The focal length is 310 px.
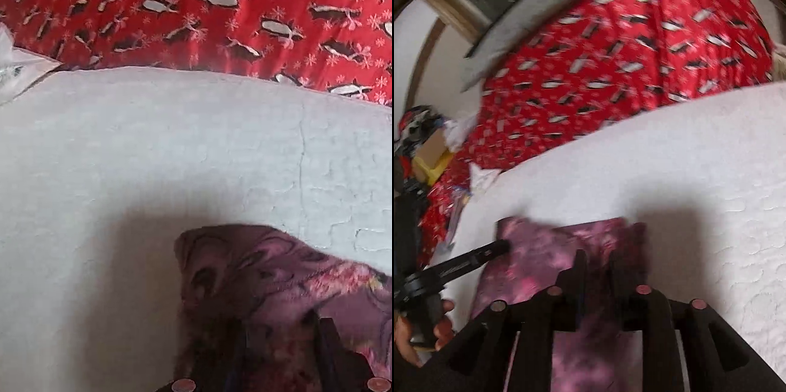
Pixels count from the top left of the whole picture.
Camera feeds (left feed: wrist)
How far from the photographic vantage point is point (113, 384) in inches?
5.65

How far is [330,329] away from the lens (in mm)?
92

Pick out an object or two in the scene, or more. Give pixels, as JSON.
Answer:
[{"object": "red blanket", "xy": [324, 9]}]

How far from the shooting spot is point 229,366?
8.0cm

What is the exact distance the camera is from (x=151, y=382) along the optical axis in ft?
0.469

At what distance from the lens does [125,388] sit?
14.2 cm
